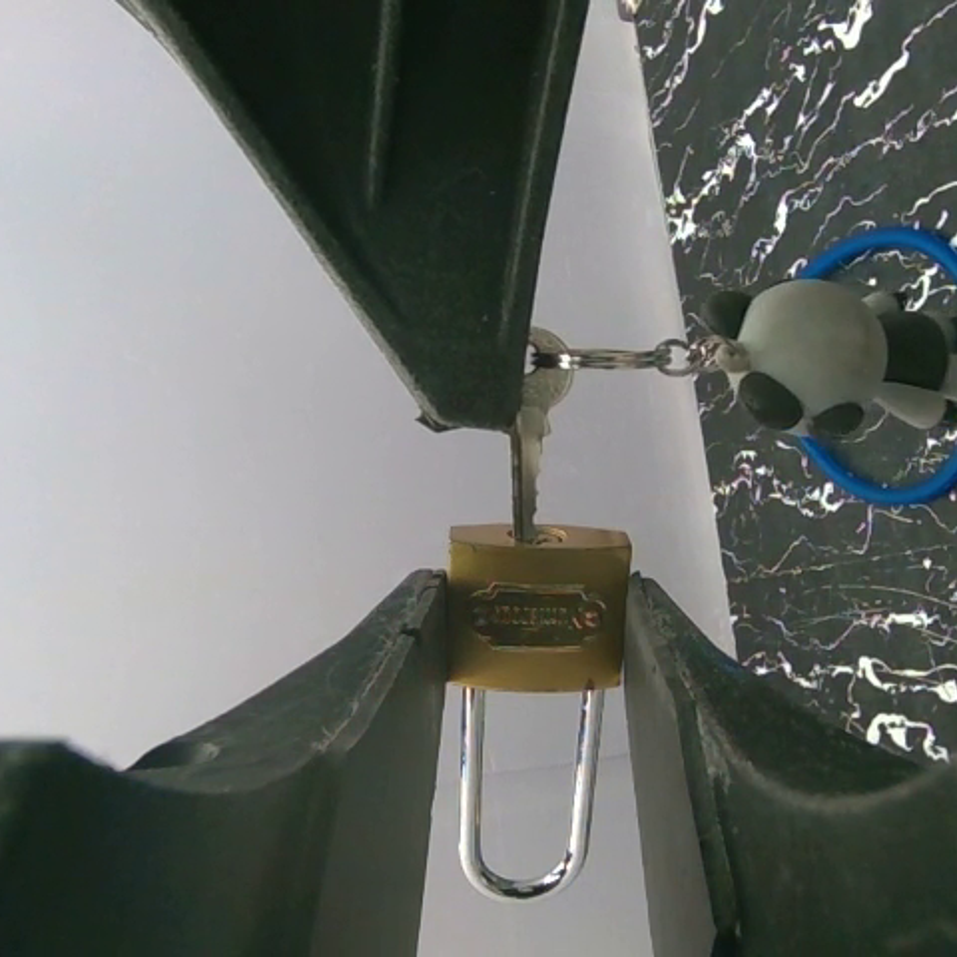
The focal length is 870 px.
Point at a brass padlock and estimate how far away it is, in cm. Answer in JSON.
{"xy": [535, 593], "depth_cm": 13.8}
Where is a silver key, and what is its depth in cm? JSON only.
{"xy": [547, 383], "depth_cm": 13.4}
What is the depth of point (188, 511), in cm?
67.8
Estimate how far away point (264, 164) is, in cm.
10.8
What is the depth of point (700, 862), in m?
0.074
